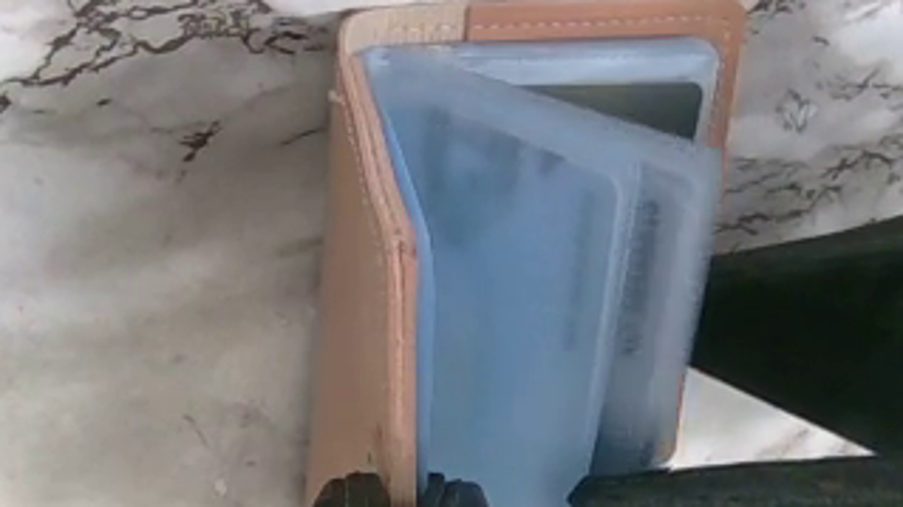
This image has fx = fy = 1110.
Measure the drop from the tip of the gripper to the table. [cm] 6
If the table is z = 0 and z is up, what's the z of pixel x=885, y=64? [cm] 0
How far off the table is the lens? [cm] 17
